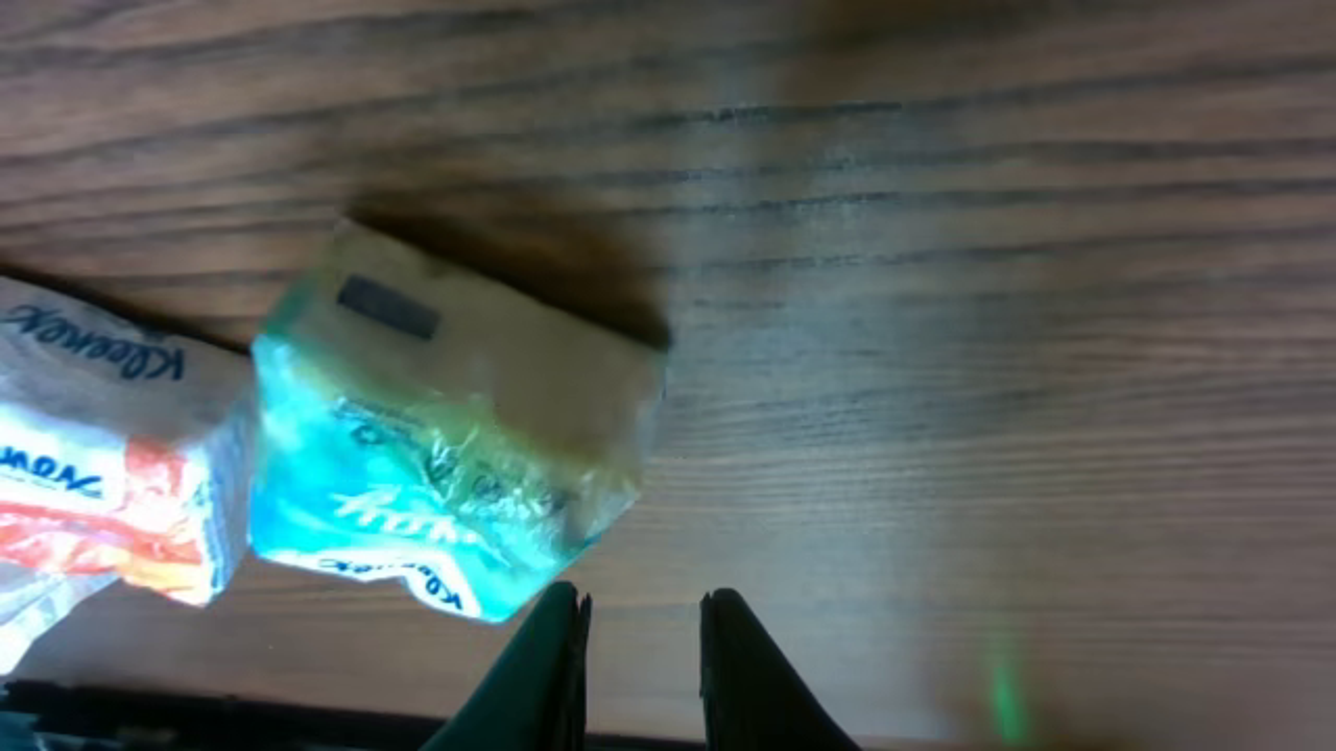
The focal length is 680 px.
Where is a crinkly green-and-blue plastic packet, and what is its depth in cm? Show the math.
Position in the image: (456, 403)
Edge pixels: (259, 370), (617, 515)
Apparent size = √((617 − 259)² + (515 − 370)²) = 386 px
Physical size ≈ 5.0 cm
Depth = focal length × physical size / apparent size = 680 × 5.0 / 386 = 8.8 cm
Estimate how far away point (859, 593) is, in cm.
17.3
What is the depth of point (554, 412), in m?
0.091
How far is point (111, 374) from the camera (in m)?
0.107
